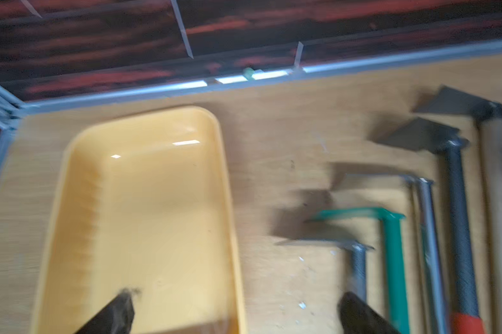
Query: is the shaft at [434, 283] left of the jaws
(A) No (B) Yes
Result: A
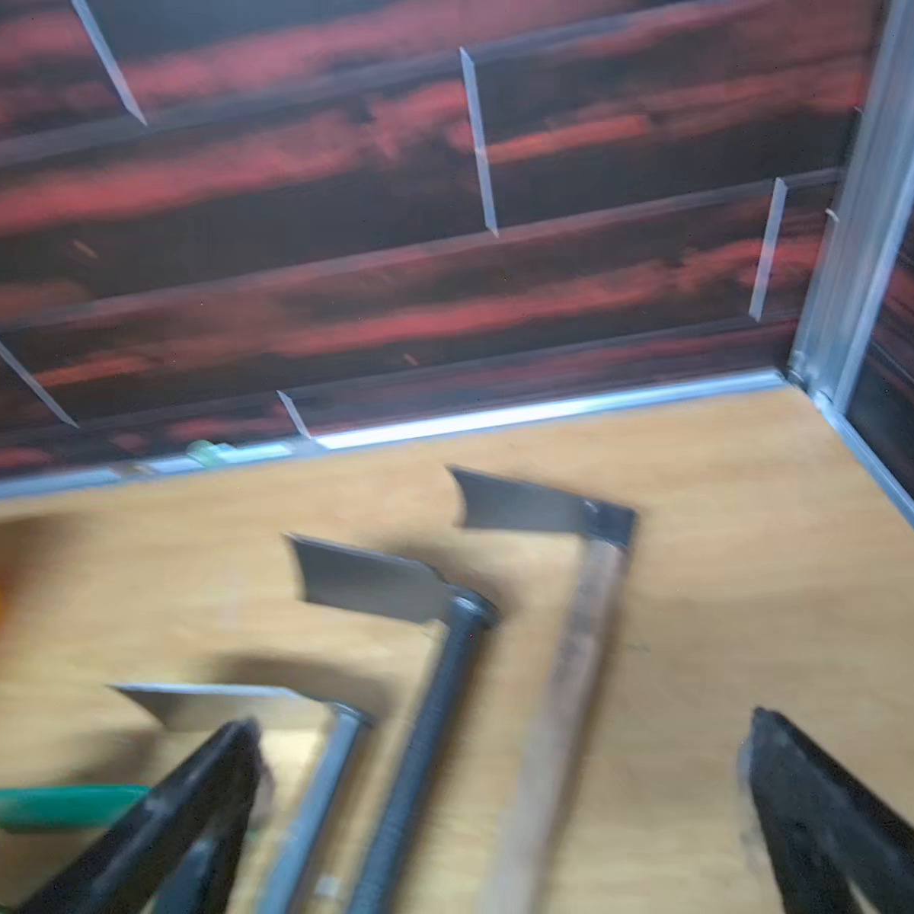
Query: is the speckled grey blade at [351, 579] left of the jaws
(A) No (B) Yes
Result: B
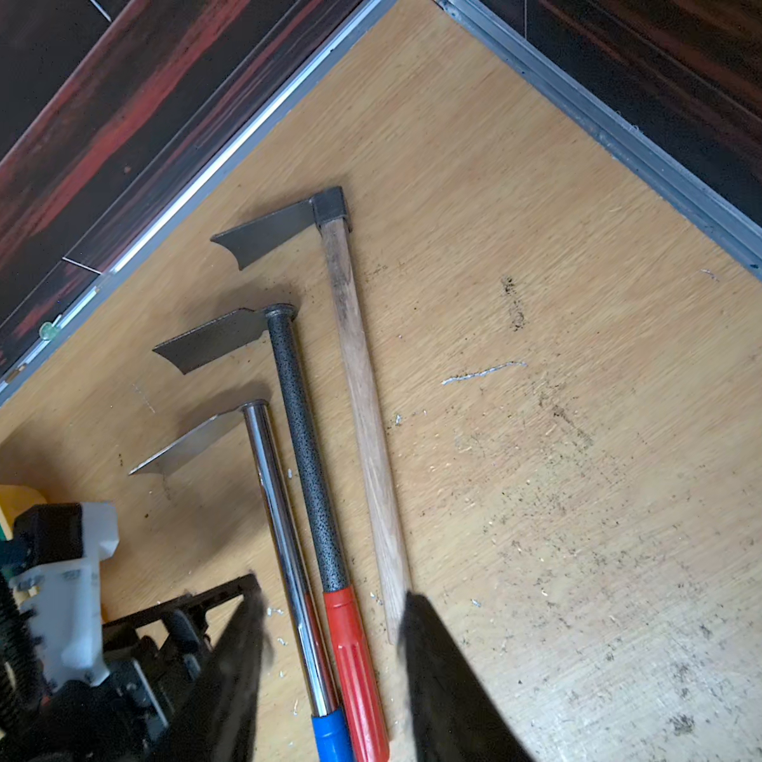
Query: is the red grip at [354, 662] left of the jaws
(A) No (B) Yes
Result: A
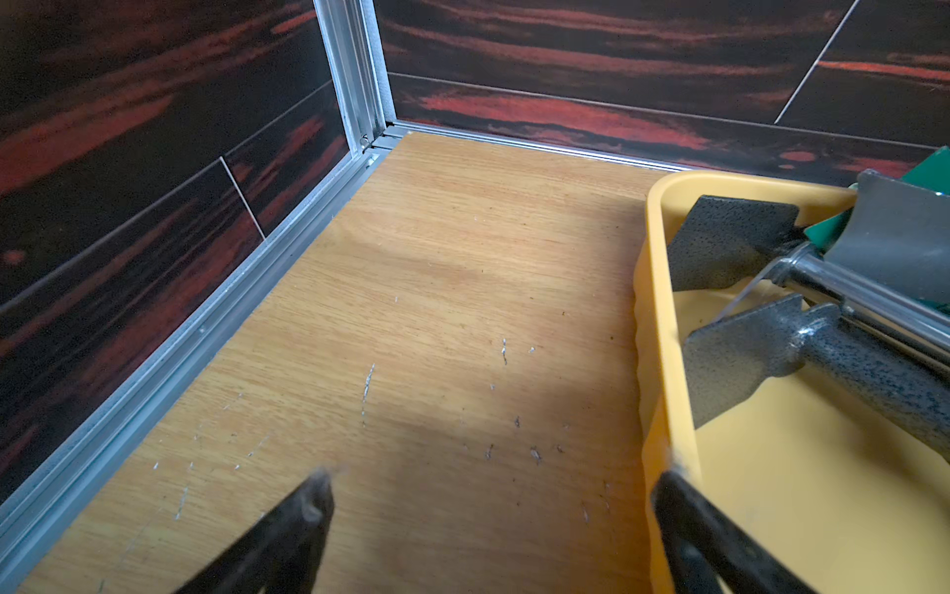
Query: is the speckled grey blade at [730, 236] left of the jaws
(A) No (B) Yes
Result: A
